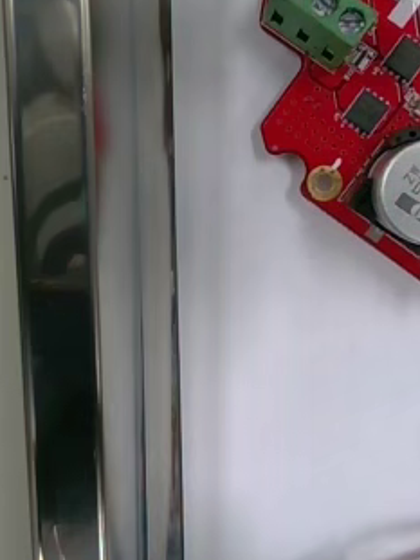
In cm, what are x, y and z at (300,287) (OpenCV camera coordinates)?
(1.6, 0.1, 13.1)

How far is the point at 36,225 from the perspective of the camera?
0.095 meters

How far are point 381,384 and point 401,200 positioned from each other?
1.81 inches

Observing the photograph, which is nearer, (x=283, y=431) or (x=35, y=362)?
(x=35, y=362)

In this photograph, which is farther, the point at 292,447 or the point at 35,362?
the point at 292,447

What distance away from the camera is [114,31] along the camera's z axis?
0.095 meters

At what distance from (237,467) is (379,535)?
0.108 feet

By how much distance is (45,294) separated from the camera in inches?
3.83

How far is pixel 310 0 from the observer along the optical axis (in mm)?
102

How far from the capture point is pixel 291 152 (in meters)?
0.119

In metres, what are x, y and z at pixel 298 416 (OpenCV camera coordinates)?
(0.017, 0.026, 0.138)

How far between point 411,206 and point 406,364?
43mm

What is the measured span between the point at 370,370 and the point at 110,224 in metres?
0.062

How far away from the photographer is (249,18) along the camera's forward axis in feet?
0.384

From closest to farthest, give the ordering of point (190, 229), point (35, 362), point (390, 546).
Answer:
point (35, 362)
point (190, 229)
point (390, 546)

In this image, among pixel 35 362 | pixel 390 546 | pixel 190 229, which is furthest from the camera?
pixel 390 546

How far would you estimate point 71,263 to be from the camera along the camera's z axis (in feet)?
0.316

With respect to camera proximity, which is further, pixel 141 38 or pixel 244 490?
pixel 244 490

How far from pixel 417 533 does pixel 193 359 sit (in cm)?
5.9

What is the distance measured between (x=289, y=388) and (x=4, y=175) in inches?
2.57

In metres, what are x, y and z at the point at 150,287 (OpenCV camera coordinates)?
(-0.010, 0.001, 0.119)

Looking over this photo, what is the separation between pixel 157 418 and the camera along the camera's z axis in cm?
12.6

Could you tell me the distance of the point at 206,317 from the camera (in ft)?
0.430
